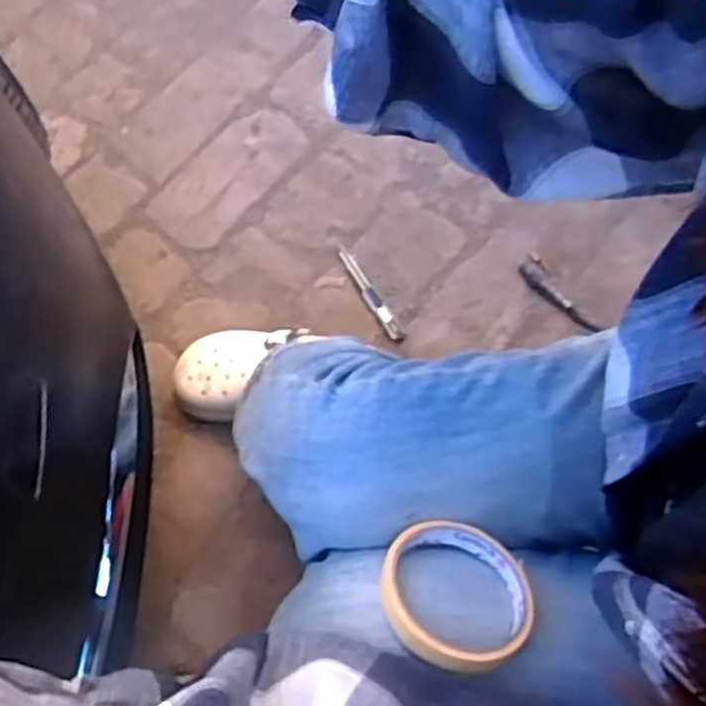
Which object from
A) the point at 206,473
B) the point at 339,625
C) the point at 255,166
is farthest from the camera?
the point at 255,166

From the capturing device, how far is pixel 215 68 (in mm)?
1083

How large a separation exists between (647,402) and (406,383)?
18.0cm

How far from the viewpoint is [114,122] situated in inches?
42.56

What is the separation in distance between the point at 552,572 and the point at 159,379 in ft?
1.954

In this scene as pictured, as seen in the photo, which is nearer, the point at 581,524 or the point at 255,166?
the point at 581,524

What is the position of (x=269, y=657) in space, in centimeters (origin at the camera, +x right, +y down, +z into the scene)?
(-4.3, 15.6, 42.5)

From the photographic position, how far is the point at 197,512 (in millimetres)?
938

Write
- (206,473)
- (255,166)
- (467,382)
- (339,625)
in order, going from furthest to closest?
1. (255,166)
2. (206,473)
3. (467,382)
4. (339,625)

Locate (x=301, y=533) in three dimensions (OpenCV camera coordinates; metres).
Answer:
(-0.031, 0.111, 0.502)

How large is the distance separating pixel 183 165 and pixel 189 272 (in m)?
0.156

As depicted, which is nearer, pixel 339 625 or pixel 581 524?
pixel 339 625

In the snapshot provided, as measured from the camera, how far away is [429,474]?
484 millimetres

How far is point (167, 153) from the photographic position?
42.05 inches

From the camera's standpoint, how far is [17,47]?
44.22 inches

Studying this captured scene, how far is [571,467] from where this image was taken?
0.517 meters

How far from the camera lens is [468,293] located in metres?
0.989

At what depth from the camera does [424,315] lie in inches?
38.89

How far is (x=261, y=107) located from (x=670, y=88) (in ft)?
2.807

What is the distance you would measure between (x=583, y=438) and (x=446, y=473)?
0.325 ft

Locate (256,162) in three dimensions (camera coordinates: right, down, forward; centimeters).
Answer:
(-12.8, -25.6, 105.3)

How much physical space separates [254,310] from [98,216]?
248mm

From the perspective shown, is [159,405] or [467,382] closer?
[467,382]
